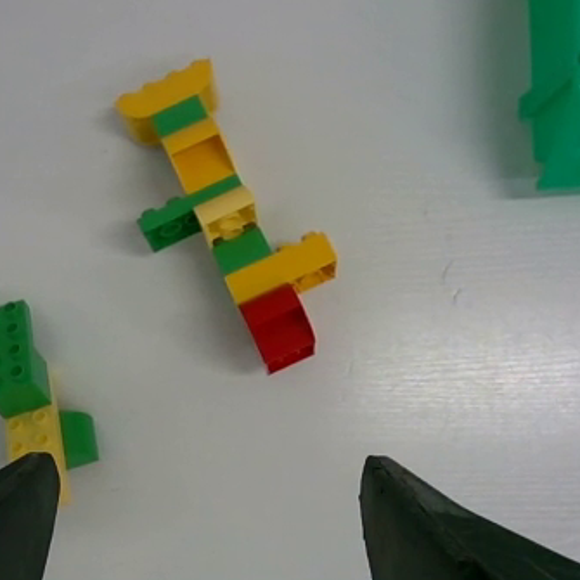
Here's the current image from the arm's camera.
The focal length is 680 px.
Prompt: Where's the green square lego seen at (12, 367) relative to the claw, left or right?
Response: Left.

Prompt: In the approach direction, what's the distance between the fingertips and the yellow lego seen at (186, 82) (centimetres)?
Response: Roughly 31.4 cm.

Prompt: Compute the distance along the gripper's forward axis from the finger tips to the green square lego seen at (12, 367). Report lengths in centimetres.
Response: Roughly 17.7 cm.

